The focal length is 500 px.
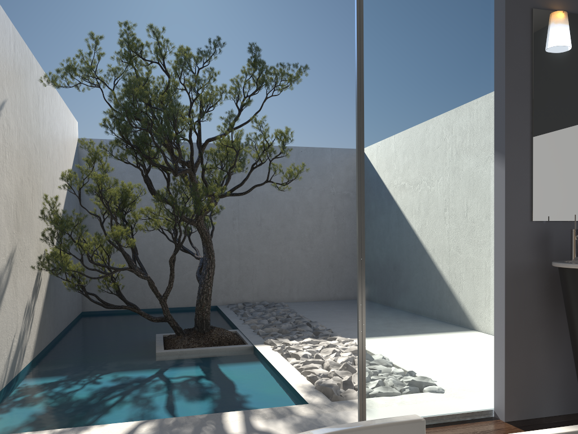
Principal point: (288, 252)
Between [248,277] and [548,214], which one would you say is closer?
[548,214]

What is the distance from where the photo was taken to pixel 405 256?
295 cm

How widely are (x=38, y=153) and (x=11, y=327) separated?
198cm

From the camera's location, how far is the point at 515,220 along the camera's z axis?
3.00 metres

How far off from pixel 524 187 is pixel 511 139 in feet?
0.98

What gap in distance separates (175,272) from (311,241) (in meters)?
2.42

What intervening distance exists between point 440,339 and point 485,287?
0.44m

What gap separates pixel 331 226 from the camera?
29.6ft

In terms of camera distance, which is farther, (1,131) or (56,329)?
(56,329)

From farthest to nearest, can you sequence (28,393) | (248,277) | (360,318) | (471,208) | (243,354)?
(248,277)
(243,354)
(28,393)
(471,208)
(360,318)

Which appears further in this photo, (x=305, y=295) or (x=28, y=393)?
(x=305, y=295)

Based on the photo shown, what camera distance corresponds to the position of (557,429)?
48.9 inches

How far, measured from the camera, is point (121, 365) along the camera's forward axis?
471cm

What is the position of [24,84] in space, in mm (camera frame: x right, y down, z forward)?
(-2467, -1573, 4657)

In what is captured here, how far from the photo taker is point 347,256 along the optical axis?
29.9 feet

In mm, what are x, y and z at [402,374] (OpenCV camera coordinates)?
(675, 721, 2961)

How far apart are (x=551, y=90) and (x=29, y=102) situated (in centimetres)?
449

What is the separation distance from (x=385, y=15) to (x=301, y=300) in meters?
6.44

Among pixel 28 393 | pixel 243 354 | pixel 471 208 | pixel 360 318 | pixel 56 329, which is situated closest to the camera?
pixel 360 318

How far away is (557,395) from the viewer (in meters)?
3.11

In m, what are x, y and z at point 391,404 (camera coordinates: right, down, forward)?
(0.60, 0.89, 2.95)

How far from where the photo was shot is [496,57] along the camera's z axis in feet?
9.94

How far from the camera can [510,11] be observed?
2955 mm
